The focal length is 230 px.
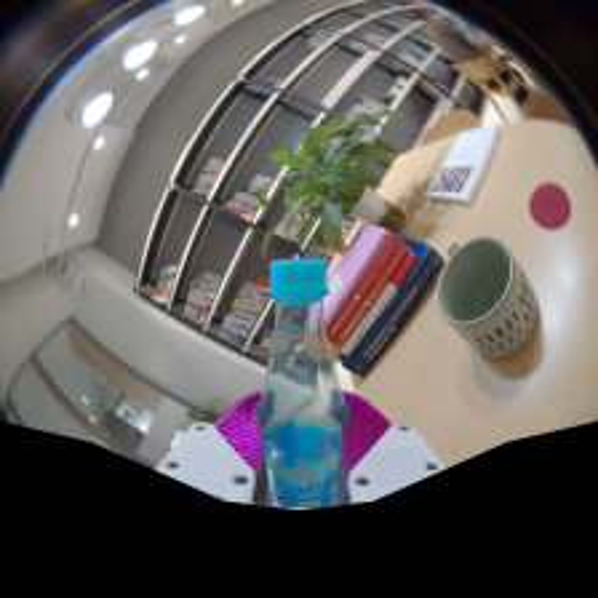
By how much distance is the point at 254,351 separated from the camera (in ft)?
7.458

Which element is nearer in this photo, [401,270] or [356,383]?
[401,270]

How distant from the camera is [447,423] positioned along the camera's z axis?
19.4 cm

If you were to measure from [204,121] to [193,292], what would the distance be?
1.507 meters

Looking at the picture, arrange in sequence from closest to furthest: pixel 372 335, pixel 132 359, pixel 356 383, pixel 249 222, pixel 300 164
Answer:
1. pixel 372 335
2. pixel 356 383
3. pixel 300 164
4. pixel 249 222
5. pixel 132 359

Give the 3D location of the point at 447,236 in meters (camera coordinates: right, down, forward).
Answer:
(0.267, -0.113, 0.351)

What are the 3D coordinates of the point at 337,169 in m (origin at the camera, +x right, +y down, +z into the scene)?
(0.073, -0.251, 0.403)

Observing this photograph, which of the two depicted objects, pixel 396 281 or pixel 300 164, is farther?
pixel 300 164

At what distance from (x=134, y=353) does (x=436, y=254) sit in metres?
2.746

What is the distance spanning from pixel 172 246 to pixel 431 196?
7.230ft

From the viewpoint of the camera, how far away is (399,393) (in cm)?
29.9

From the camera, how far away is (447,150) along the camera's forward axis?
441 mm

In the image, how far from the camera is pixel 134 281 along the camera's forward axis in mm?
2017

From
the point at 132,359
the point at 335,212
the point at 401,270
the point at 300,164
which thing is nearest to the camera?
the point at 401,270

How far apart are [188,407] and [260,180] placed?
2.452 meters

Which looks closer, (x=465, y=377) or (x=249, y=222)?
(x=465, y=377)

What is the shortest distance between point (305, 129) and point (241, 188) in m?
0.770

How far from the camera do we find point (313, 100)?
146.4 cm

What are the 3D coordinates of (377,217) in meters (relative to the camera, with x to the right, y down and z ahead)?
(0.194, -0.202, 0.538)

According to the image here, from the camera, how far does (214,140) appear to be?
1620 millimetres

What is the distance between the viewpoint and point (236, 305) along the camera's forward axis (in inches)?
79.75

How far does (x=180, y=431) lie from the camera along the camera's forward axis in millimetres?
1944

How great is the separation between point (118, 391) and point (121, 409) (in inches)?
10.30
